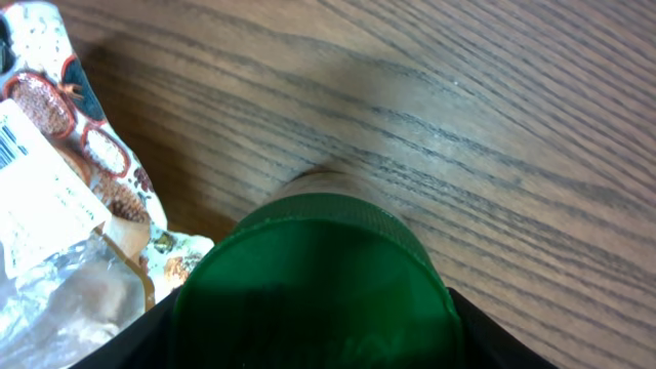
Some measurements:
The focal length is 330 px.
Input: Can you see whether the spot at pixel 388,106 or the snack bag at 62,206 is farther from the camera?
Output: the spot at pixel 388,106
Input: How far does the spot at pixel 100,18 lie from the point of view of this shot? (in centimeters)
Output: 15.4 cm
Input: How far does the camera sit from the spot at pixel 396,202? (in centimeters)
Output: 15.2 cm
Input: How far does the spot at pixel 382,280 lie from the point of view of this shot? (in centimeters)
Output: 7.1 cm
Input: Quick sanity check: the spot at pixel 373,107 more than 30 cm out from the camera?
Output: no
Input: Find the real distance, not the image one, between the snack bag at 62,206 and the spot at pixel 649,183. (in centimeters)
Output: 23.5 cm
